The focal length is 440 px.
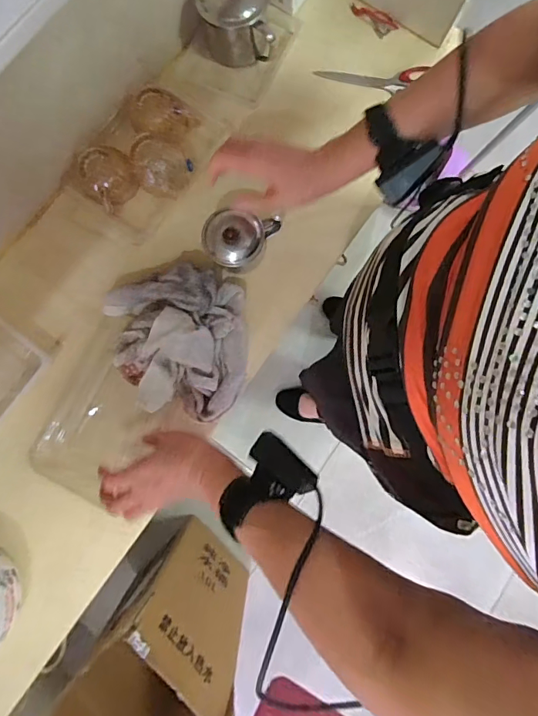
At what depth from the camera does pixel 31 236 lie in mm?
623

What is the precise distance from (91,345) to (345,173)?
17.01 inches

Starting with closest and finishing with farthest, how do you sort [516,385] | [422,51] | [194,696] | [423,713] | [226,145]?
[516,385] → [423,713] → [226,145] → [422,51] → [194,696]

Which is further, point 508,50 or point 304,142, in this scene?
point 304,142

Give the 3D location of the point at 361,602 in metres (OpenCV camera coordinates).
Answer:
(0.068, 0.168, 0.371)

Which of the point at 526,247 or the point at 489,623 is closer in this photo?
the point at 526,247

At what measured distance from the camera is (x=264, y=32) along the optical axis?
531 mm

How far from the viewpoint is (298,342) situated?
1.392 m

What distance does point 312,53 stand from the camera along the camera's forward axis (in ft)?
1.966

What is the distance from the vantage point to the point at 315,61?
600mm

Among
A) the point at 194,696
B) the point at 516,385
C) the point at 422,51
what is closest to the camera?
the point at 516,385

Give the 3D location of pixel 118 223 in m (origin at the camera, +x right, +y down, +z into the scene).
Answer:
(-0.223, -0.206, 0.619)

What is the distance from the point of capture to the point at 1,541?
2.146ft

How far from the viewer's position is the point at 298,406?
4.564 feet

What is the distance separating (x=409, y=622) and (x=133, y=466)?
1.037 feet

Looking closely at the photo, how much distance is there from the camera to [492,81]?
0.331 m

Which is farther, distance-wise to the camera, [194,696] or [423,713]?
[194,696]

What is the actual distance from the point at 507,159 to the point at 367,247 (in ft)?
2.124

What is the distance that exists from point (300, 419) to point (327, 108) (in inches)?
37.58

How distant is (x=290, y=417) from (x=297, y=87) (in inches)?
38.55

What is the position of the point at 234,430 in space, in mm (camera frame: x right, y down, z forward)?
(-99, 180, 1353)

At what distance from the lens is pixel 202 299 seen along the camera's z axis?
0.573 meters

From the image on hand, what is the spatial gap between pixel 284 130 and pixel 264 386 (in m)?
0.886
